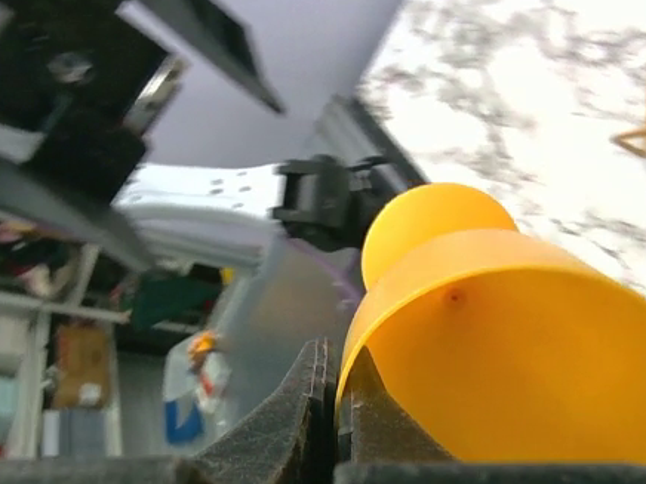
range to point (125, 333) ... 111.3 inches.
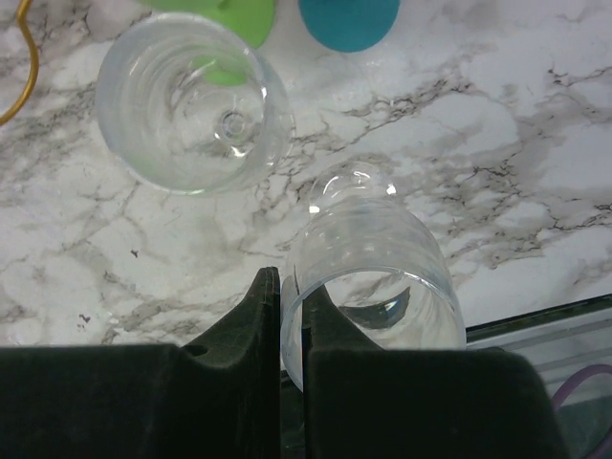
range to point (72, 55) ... 11.2 inches.
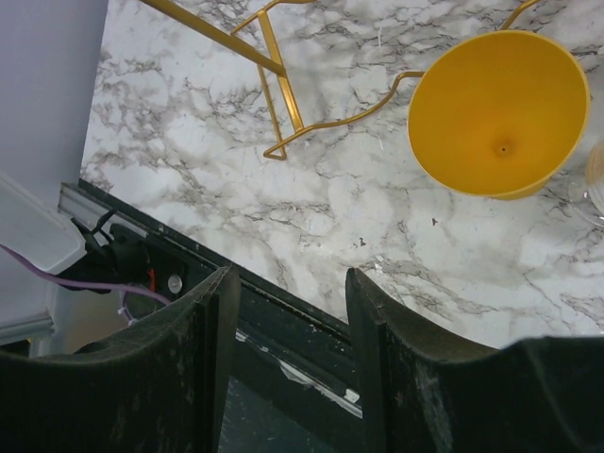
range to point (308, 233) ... 17.2 inches.
